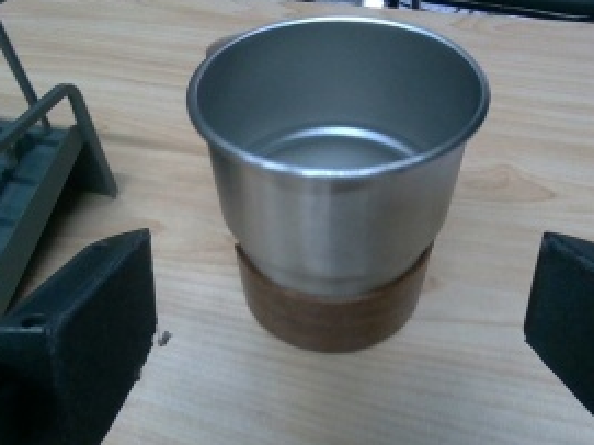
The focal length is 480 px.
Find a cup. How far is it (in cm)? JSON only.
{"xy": [338, 194], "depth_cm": 10.8}
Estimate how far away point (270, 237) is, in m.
0.13
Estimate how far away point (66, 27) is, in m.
0.36
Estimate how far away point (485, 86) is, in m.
0.12
